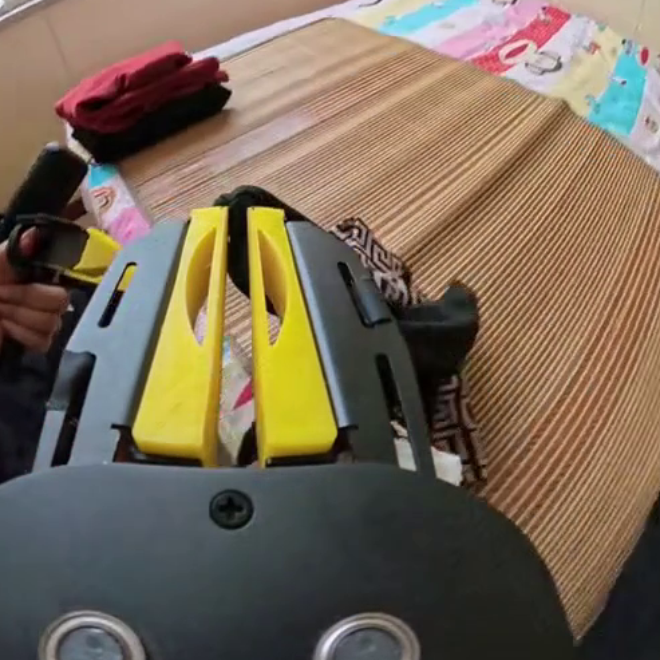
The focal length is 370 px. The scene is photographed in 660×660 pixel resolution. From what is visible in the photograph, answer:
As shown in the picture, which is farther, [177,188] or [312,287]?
[177,188]

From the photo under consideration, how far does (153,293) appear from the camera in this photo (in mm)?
80

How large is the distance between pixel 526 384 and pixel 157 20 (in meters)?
1.515

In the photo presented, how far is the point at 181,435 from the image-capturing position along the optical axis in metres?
0.064

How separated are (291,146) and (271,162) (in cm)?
5.5

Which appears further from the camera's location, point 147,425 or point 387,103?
point 387,103

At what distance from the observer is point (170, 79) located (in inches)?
21.83

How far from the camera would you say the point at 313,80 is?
71.4cm

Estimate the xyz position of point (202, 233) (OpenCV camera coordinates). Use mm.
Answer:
(-35, -26, 96)

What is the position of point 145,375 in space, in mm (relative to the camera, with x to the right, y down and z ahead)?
(-35, 10, 68)

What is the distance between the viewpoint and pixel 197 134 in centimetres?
63.8

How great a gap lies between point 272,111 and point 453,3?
90.0 cm

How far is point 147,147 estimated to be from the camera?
0.618 m

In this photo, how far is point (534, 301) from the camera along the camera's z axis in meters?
0.464

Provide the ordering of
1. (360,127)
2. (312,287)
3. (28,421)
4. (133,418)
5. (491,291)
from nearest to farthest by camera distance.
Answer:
(133,418), (312,287), (28,421), (491,291), (360,127)

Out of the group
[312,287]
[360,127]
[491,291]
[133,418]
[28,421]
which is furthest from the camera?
[360,127]

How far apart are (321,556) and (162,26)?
5.102ft

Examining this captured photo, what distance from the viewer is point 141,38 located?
0.949m

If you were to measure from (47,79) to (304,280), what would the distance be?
4.845ft

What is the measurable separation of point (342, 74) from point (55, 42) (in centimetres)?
103.2

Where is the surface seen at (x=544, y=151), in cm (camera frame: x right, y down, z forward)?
(40.4, -28.2, 58.6)

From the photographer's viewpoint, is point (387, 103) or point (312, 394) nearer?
point (312, 394)

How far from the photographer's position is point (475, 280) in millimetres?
479
